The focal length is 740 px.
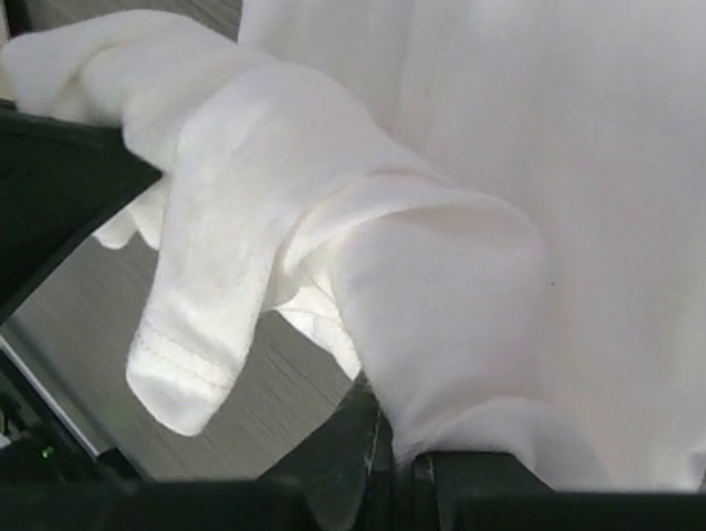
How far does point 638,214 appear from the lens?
0.19 meters

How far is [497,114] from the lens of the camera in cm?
20.7

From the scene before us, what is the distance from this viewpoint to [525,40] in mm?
196

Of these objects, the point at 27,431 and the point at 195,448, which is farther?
the point at 27,431

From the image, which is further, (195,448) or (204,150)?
(195,448)

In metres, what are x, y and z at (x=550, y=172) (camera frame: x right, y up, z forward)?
(0.055, 0.026, 0.202)

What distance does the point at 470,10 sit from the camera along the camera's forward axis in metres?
0.20

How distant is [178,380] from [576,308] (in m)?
0.11

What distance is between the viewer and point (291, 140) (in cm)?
14.8

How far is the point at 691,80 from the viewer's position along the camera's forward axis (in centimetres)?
17.0

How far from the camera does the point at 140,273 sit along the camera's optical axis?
381mm

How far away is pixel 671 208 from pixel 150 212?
0.14 metres

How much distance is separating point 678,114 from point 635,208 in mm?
27

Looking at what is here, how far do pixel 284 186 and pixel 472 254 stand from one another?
0.04 meters

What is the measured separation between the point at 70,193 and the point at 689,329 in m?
0.16

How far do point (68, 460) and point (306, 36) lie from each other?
36.5 centimetres

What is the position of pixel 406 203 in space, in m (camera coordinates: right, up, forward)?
(0.010, 0.011, 0.132)

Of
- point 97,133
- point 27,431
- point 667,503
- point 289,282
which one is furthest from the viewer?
point 27,431

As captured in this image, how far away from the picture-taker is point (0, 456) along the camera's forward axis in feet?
1.63

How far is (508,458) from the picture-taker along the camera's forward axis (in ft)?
0.30

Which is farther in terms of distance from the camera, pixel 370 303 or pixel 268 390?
pixel 268 390

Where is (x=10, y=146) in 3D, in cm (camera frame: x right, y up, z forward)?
(-7.8, 2.7, 17.8)

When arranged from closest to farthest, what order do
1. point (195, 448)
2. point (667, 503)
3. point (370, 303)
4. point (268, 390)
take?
point (667, 503) < point (370, 303) < point (268, 390) < point (195, 448)
